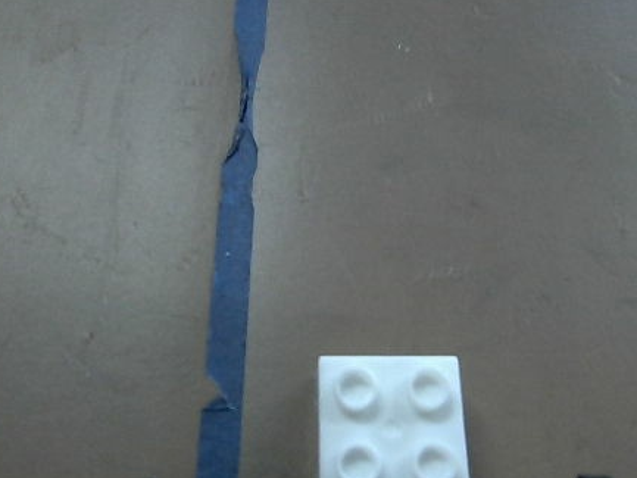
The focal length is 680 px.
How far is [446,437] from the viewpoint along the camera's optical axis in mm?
145

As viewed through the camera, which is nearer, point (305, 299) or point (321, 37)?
point (305, 299)

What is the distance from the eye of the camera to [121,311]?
0.175 metres

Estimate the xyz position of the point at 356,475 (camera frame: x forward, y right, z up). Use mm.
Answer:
(140, 8, -49)

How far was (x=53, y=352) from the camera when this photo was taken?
17.1 cm

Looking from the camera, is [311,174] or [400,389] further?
[311,174]

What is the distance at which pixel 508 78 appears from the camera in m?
0.205

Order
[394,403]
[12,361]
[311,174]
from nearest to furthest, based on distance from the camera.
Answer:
[394,403]
[12,361]
[311,174]

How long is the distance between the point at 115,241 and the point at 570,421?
0.125m

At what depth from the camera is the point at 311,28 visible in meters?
0.212

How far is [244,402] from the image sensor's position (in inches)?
6.54

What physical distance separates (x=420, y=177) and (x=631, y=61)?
3.10 inches

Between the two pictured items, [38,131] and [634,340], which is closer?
[634,340]

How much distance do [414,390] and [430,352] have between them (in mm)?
25

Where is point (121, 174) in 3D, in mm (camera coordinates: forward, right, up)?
(191, -55, 18)

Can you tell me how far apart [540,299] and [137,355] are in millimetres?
105

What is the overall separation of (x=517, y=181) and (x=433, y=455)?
8.5 centimetres

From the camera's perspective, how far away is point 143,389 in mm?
167

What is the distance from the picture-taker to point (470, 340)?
17.3cm

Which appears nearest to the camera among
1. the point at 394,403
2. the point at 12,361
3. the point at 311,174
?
the point at 394,403

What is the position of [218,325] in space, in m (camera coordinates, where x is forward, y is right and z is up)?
(0.174, -0.026, -0.022)

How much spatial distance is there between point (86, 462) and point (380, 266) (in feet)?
0.286

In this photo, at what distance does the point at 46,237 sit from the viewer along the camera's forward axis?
0.600 feet
